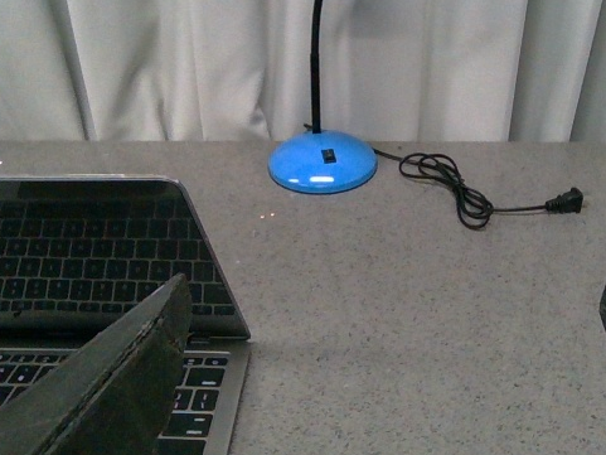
Rotating the image by a full turn, which half holds the laptop near (51, 257), left or right?
=> left
Nudging the laptop near (51, 257) so it sits further from the image's vertical centre line means moving it which way, left or right?
=> left
